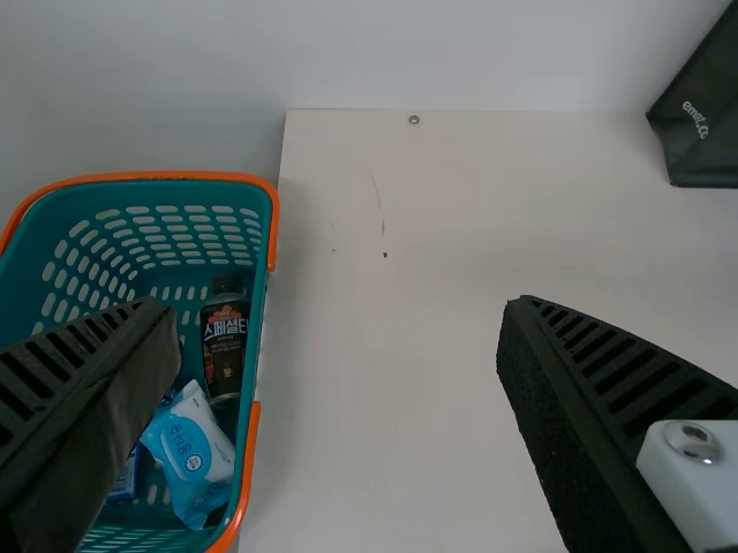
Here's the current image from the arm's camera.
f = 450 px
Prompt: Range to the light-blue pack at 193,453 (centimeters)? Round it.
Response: approx. 48 cm

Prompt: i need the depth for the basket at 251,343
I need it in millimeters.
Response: approx. 395 mm

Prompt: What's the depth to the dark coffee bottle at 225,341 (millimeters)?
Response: approx. 529 mm

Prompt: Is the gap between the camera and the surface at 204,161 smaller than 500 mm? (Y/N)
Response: N

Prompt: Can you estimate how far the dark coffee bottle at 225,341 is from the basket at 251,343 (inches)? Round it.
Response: approx. 6 in

